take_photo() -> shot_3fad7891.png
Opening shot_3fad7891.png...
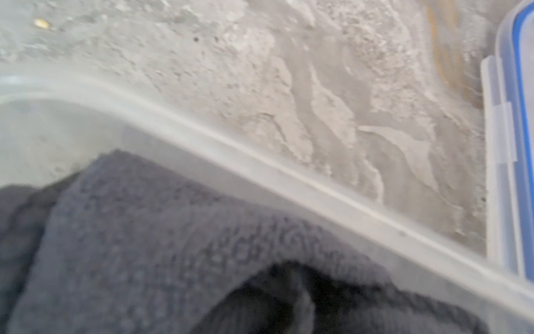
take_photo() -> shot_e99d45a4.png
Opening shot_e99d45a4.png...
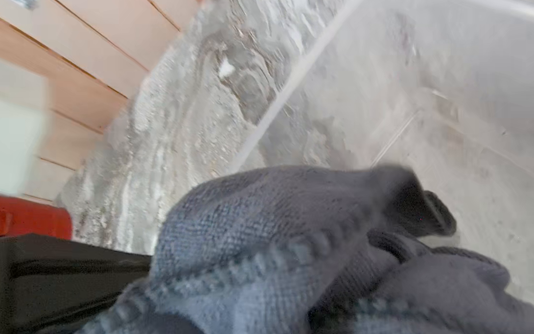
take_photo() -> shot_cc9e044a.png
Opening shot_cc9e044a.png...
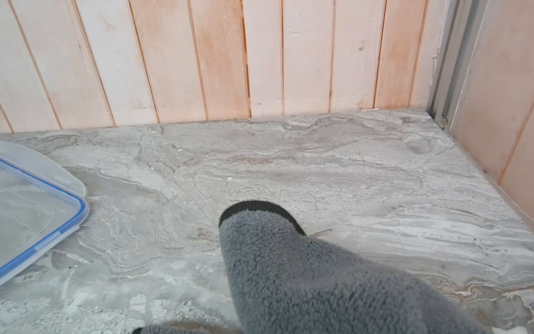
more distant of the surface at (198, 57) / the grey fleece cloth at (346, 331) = The surface at (198, 57)
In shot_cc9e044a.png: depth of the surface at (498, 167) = 37.8 centimetres
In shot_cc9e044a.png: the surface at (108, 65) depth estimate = 47.8 centimetres
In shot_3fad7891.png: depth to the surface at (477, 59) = 13.5 centimetres
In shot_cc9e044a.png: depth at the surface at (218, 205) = 32.5 centimetres
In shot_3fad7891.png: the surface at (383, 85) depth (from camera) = 13.2 centimetres
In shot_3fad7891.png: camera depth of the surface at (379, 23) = 13.6 centimetres
